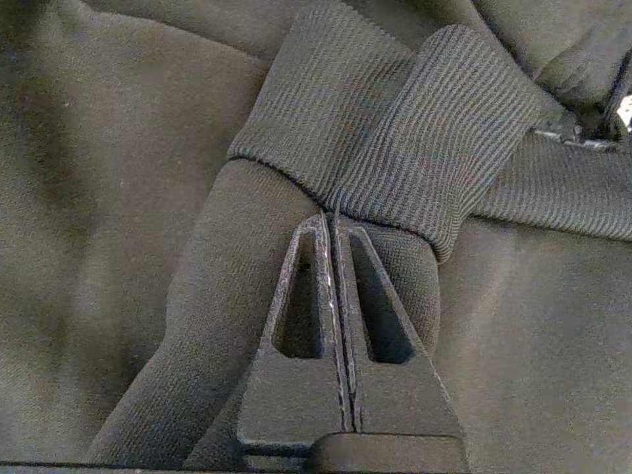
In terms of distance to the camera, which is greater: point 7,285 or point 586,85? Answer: Point 586,85.
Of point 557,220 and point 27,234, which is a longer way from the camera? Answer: Point 557,220.
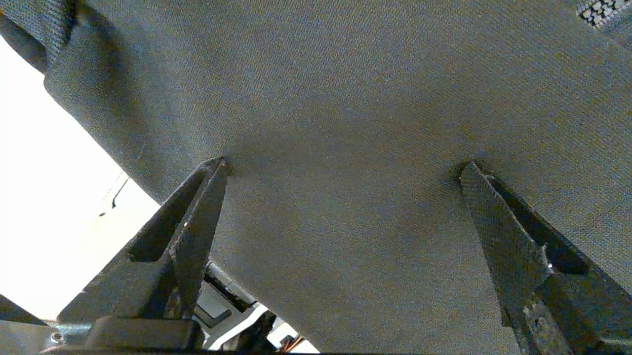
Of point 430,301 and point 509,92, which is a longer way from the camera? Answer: Point 430,301.
